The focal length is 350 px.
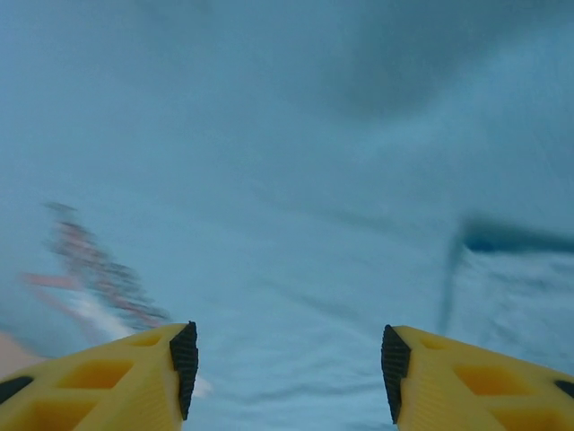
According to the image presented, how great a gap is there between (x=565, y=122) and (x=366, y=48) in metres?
0.071

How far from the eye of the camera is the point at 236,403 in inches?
11.58

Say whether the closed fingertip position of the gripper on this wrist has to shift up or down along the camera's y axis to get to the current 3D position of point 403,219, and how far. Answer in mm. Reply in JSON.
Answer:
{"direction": "up", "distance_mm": 32}

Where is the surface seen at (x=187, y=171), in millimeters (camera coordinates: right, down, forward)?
(-52, -24, 186)

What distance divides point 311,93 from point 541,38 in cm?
7.6

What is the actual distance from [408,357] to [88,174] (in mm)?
214

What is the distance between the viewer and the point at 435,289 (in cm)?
16.7

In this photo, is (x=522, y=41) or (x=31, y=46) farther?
(x=31, y=46)

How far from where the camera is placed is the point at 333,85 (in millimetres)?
137

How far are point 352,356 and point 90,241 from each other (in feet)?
0.651

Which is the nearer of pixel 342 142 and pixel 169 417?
pixel 169 417

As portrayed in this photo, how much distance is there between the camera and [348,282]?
184 millimetres

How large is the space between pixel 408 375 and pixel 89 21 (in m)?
0.193

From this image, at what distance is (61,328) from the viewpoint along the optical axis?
0.354 m

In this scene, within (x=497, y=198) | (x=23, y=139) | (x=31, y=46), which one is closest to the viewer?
(x=497, y=198)

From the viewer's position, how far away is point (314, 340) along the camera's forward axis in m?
0.217

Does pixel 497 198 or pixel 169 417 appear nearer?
pixel 169 417

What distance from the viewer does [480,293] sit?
0.159 metres

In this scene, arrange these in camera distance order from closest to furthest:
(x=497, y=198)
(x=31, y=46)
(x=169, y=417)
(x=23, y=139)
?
(x=169, y=417)
(x=497, y=198)
(x=31, y=46)
(x=23, y=139)

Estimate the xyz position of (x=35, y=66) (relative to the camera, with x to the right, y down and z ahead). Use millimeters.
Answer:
(-136, -81, 189)

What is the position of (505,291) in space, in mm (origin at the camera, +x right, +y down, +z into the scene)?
(97, 33, 154)

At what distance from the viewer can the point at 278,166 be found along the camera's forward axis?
16.5cm

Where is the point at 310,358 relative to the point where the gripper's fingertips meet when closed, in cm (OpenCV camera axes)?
(1.5, 5.9, 13.3)

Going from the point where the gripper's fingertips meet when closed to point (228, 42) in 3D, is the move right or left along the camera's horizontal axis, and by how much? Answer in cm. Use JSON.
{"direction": "left", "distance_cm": 2.5}

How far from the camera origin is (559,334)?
15.5 cm

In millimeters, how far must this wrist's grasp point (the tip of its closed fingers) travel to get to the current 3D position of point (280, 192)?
90

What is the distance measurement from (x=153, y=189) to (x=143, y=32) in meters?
0.083
